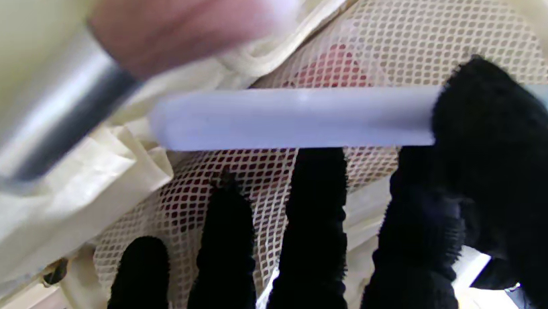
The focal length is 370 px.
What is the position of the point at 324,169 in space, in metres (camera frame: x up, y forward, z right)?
(-0.005, 0.119, 0.016)

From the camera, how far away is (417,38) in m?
0.14

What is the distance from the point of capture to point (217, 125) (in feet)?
0.30

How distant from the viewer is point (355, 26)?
145 millimetres

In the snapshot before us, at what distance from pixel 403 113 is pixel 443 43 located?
7.0 cm

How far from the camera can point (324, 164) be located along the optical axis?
0.12 meters

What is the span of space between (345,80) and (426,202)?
0.06 meters

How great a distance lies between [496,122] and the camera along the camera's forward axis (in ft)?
0.22

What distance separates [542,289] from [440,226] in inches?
1.95

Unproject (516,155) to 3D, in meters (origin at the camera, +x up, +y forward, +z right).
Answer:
(0.000, 0.063, 0.042)

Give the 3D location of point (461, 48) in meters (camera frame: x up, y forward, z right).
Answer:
(0.042, 0.145, 0.074)

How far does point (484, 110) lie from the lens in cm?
7.0

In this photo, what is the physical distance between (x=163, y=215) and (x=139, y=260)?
0.059 feet

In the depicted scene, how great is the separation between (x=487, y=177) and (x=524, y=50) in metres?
0.11

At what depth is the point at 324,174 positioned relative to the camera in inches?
4.68

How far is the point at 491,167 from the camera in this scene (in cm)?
6.6

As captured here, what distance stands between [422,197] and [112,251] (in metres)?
0.11

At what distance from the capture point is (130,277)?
118 mm
